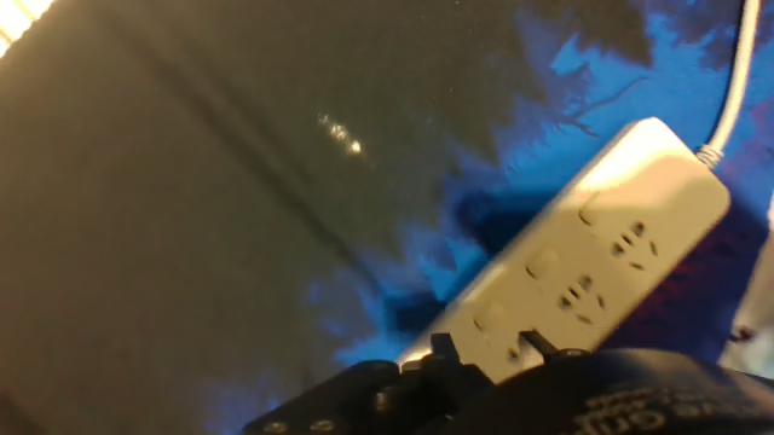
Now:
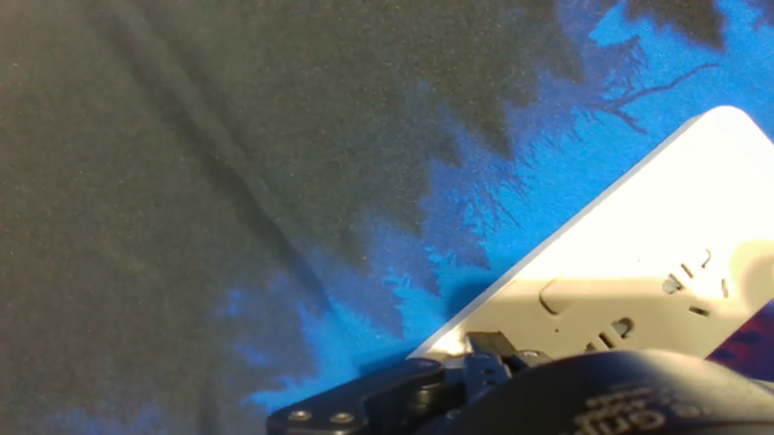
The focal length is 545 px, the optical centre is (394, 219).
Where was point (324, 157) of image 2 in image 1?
[364, 181]
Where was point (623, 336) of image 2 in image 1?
[585, 289]
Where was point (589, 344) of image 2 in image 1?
[563, 298]
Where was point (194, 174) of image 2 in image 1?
[271, 204]
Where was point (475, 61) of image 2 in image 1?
[467, 96]
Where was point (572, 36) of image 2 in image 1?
[538, 68]
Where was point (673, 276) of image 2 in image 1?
[616, 243]
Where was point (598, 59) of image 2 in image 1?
[558, 84]
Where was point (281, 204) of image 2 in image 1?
[337, 219]
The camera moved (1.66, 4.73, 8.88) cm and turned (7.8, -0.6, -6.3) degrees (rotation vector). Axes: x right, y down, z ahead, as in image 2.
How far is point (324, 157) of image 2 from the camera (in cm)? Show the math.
Match in image 1: (364, 181)
Lens distortion: small
Without the rotation = (364, 181) rotated by (-7.8, 0.6, 6.3) degrees = (370, 252)
Disparity in y = 252 - 157 = 95 px
Pixels from centre = 252 - 219 = 33 px
Depth = (focal length * move down - pixels from centre * move ahead) / disparity = (545 * 4.73 - 33 * 8.88) / 95 = (2577.85 - 293.04) / 95 = 2284.81 / 95 = 24.1 cm
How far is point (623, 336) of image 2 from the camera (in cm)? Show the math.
Match in image 1: (585, 289)
Lens distortion: small
Without the rotation = (585, 289) rotated by (-7.8, 0.6, 6.3) degrees = (584, 388)
Disparity in y = 388 - 336 = 52 px
Pixels from centre = 388 - 219 = 169 px
Depth = (focal length * move down - pixels from centre * move ahead) / disparity = (545 * 4.73 - 169 * 8.88) / 52 = (2577.85 - 1500.72) / 52 = 1077.13 / 52 = 20.7 cm
